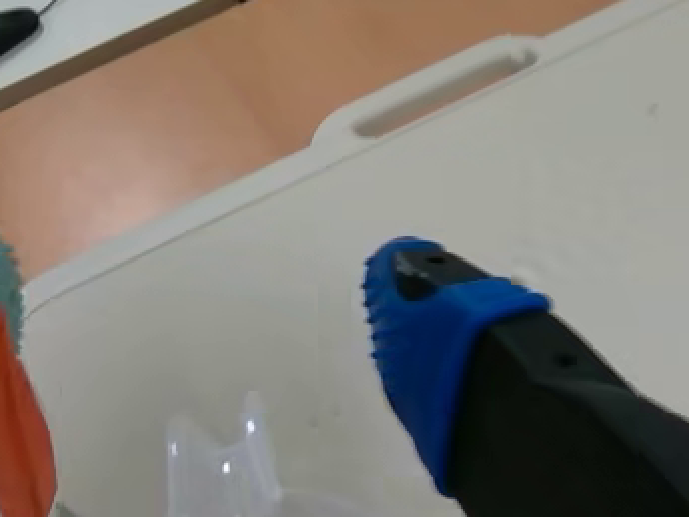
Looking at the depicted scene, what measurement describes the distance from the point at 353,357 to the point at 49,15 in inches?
28.65

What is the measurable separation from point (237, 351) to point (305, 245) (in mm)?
59

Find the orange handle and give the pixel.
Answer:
(9, 443)

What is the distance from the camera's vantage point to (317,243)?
353 mm

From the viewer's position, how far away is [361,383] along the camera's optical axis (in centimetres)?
31.1

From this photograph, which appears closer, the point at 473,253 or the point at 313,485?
the point at 313,485

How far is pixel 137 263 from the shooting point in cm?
35.7

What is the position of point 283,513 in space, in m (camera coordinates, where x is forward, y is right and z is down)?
(0.284, -0.022, 0.092)

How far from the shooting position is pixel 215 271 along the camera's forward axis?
13.78 inches

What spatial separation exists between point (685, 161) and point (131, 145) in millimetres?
521

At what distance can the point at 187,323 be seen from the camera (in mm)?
335

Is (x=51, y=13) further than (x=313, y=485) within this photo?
Yes

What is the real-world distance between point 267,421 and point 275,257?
7.9 centimetres

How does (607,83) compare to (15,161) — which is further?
(15,161)

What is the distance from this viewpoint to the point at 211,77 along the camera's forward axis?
0.78 meters

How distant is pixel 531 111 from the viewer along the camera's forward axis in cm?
38.5

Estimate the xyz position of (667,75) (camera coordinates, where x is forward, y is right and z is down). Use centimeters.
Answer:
(38.9, 15.4, -8.8)

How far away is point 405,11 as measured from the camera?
0.80 metres
